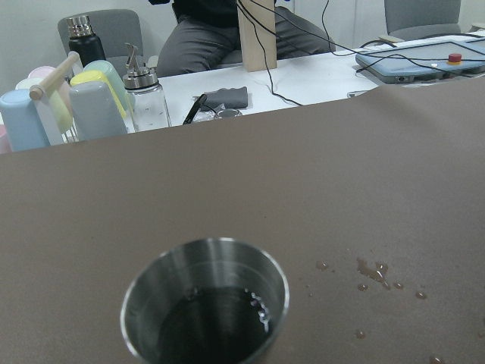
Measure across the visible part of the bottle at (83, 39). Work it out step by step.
True size ~ 6.1 cm
Edges: (69, 44), (96, 35)
Size in the image = sqrt((96 - 69)**2 + (44 - 35)**2) = 28 px
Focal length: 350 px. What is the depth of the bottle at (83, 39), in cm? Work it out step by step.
Depth = focal length * true size / size in the image = 350 * 6.1 / 28 = 76.2 cm
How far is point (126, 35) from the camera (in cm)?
198.6
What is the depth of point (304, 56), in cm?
116.5
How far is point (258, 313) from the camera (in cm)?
11.2
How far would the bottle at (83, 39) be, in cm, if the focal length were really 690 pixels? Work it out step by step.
Depth = focal length * true size / size in the image = 690 * 6.1 / 28 = 150.3 cm
